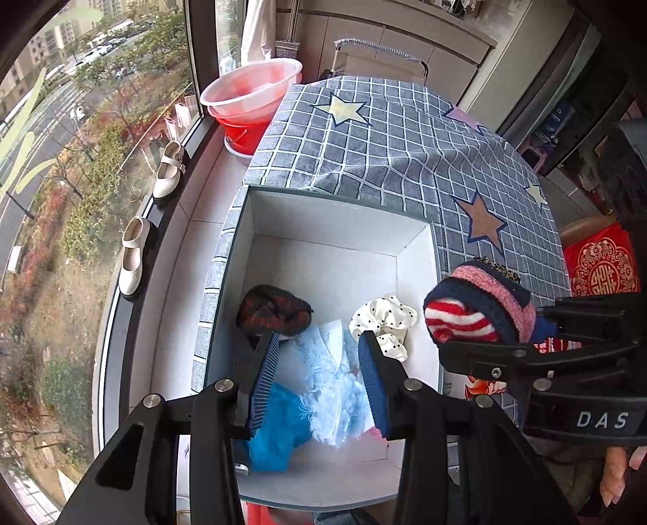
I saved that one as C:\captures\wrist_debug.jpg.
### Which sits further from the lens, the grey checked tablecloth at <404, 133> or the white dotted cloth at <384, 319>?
grey checked tablecloth

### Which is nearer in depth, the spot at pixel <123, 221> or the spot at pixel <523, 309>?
spot at pixel <523, 309>

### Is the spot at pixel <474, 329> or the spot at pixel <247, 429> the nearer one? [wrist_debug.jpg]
spot at pixel <247, 429>

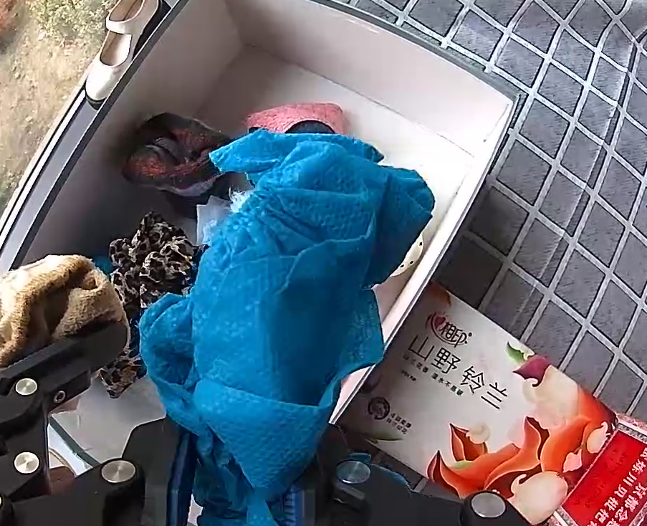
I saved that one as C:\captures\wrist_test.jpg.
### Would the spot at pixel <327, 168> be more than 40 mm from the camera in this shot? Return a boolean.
True

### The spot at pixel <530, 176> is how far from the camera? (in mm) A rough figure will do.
291

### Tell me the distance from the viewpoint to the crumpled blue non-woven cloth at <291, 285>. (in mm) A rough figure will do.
79

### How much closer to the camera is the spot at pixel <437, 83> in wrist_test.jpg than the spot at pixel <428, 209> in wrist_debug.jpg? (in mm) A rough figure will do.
142

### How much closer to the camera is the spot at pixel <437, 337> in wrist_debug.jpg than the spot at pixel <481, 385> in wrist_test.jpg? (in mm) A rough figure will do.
101

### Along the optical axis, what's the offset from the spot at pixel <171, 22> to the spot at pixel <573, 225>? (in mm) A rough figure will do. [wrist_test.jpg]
59

